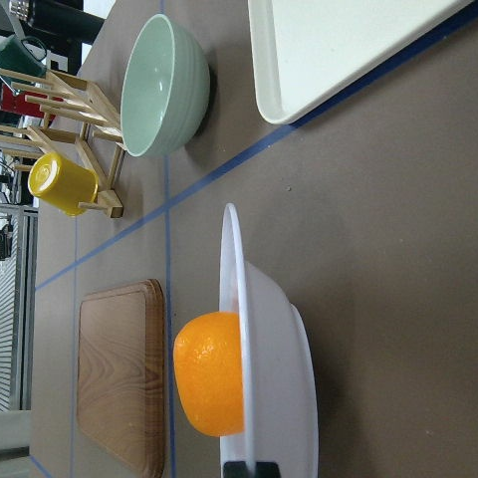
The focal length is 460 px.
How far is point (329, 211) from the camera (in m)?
0.299
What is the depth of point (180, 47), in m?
0.400
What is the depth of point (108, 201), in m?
0.652
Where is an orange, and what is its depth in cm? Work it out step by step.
Position in the image: (206, 356)
Edge pixels: (205, 314), (211, 436)
Apparent span = sqrt((211 - 205)^2 + (436 - 314)^2) = 122 px
Real span: about 7.1 cm
Depth = focal length * real span / apparent span = 460 * 7.1 / 122 = 26.8 cm
